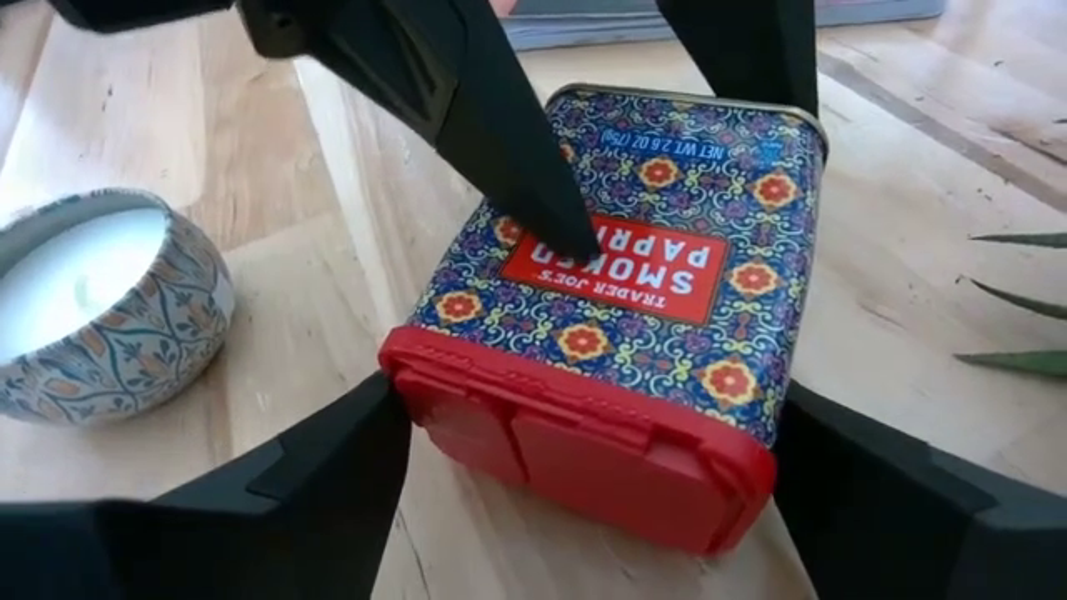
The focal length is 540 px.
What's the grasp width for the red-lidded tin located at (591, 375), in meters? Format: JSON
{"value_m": 0.064}
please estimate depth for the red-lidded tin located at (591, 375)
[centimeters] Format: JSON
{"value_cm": 8.5}
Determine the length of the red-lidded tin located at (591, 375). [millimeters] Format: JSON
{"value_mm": 92}
